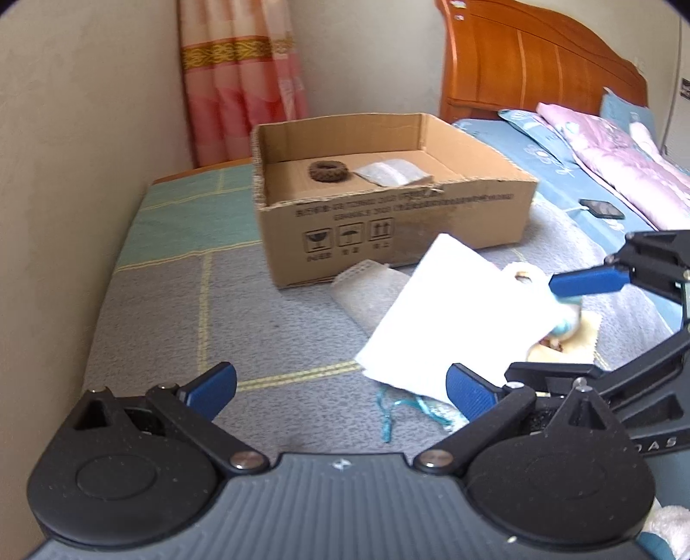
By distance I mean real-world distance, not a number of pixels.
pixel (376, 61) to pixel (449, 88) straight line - 0.302m.
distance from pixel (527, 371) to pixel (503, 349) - 0.047m.
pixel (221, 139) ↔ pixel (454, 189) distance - 0.712m.
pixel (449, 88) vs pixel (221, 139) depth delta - 0.273m.
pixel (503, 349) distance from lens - 0.181m.
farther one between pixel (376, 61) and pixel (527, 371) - Pixel (376, 61).
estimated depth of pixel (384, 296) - 0.220m.
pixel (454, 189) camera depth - 0.227m.
